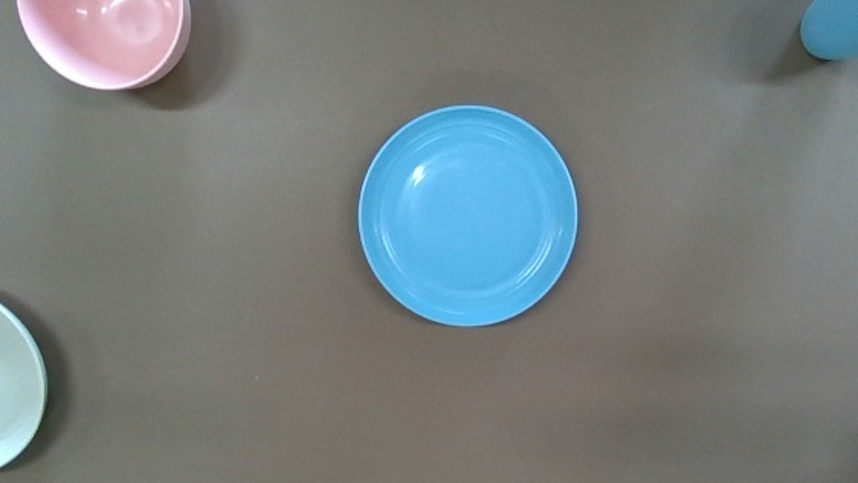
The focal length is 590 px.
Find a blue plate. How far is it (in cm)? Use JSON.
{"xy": [467, 213], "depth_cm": 55.4}
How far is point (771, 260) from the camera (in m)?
0.56
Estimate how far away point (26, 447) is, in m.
0.60
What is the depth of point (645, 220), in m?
0.56
